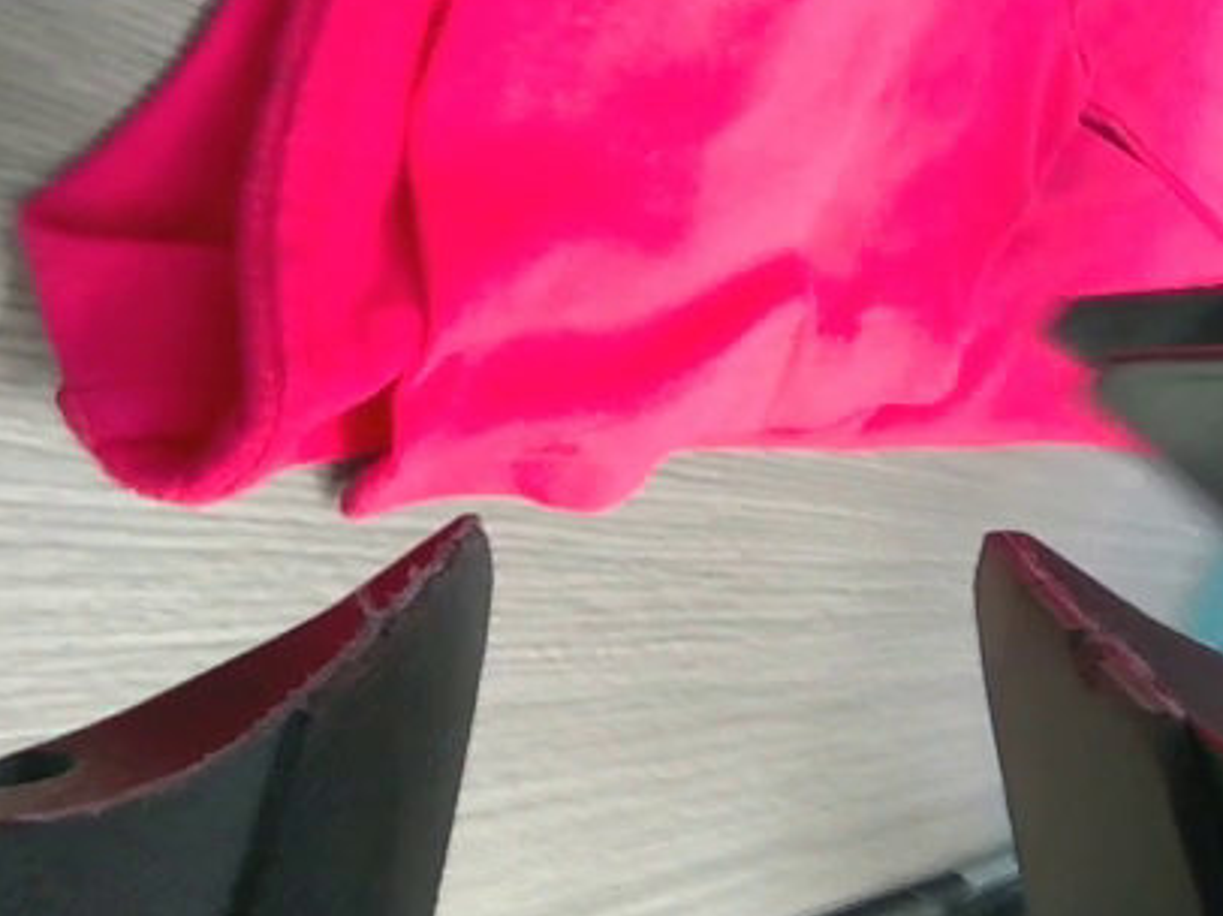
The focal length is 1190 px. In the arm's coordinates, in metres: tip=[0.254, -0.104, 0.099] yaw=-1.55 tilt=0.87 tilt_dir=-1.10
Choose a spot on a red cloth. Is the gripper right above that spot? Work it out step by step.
Red cloth: pixel (688, 67)
Spot straight below the gripper: (441, 369)
Offset right in the picture: about 0.062 m
Offset up in the picture: about 0.034 m
Picture right, in the arm's axes = (cos(yaw), sin(yaw)) = (cos(-1.55), sin(-1.55)) = (0.021, -1.000)
Picture up, in the arm's axes = (-sin(yaw), cos(yaw)) = (1.000, 0.021)
Move = offset right * picture right + offset up * picture up = 0.062 * (0.021, -1.000) + 0.034 * (1.000, 0.021) = (0.035, -0.061) m
New position = tip + move = (0.254, -0.104) + (0.035, -0.061) = (0.289, -0.165) m
Distance to move = sqrt(0.035^2 + (-0.061)^2) = 0.070 m
Lined up (within 0.02 m)? 0.070 >= 0.02, so no
